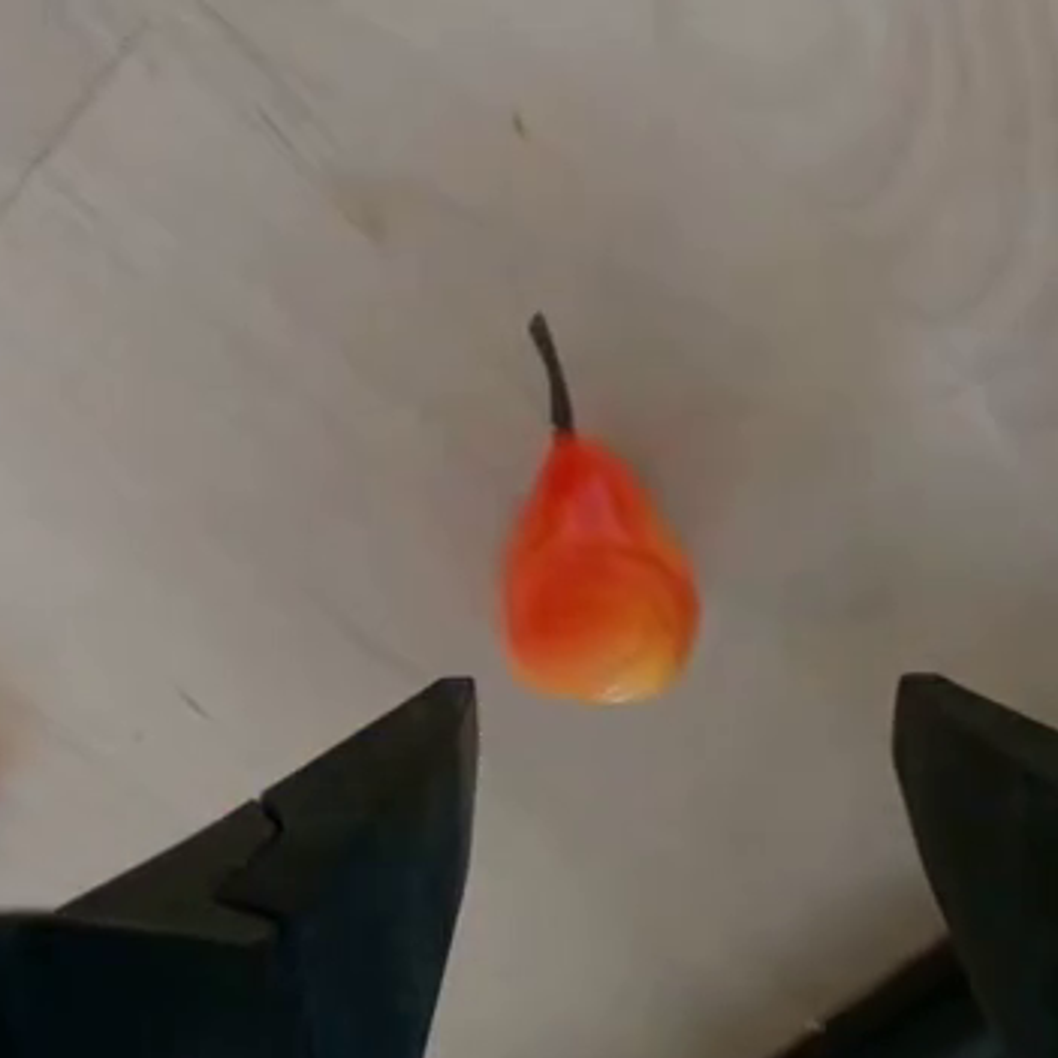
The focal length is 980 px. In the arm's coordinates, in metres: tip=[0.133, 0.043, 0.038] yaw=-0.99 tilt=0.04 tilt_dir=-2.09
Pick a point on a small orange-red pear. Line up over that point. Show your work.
Small orange-red pear: pixel (598, 574)
Going straight down, the gripper lands at: (664, 616)
Offset right in the image: about -0.008 m
Offset up in the image: about 0.005 m
Image right, in the arm's axes = (cos(yaw), sin(yaw)) = (cos(-0.99), sin(-0.99)) = (0.549, -0.836)
Image up, in the arm's axes = (-sin(yaw), cos(yaw)) = (0.836, 0.549)
Move = offset right * image right + offset up * image up = -0.008 * (0.549, -0.836) + 0.005 * (0.836, 0.549) = (0.000, 0.009) m
Goal = tip + move = (0.133, 0.043) + (0.000, 0.009) = (0.133, 0.052) m
Length of the move = sqrt(0.000^2 + 0.009^2) = 0.009 m
Lined up before moving (within 0.02 m)? 0.009 < 0.02, so yes
